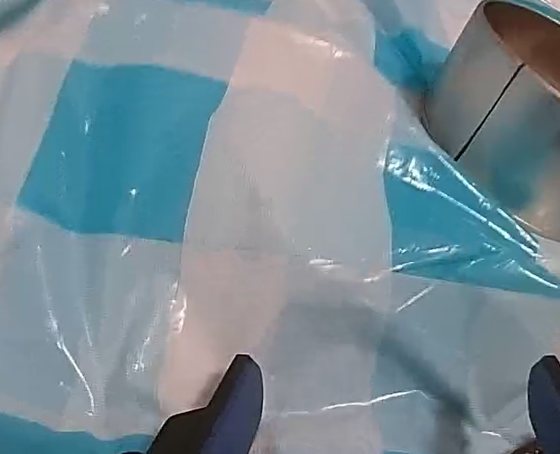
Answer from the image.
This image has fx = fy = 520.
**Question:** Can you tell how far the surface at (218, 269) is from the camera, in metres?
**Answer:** The depth is 0.140 metres.

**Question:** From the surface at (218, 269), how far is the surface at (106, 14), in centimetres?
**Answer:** About 10.3 centimetres.

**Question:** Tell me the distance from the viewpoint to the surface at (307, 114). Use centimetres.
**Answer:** The camera is 16.3 centimetres from the surface at (307, 114).

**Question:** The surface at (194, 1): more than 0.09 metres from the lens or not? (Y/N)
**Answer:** Y

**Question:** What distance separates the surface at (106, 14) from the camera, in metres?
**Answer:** The camera is 0.170 metres from the surface at (106, 14).

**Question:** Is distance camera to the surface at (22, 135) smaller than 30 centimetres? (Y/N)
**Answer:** Y

